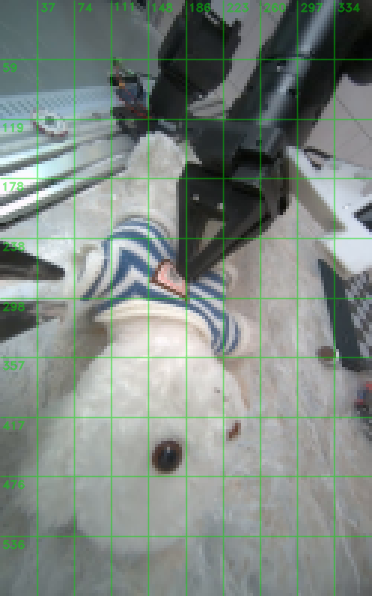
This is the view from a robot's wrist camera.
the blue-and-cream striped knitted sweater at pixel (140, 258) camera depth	15.2 cm.
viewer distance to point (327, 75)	12.9 cm.
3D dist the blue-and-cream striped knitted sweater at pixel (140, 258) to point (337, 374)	41.1 cm.
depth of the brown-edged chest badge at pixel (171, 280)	16.2 cm.
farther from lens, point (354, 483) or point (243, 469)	Point (354, 483).
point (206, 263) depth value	16.9 cm.
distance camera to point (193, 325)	15.6 cm.
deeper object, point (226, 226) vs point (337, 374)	Point (337, 374).
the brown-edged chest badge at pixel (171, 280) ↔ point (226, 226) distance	5.5 cm.
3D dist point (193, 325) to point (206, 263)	5.1 cm.
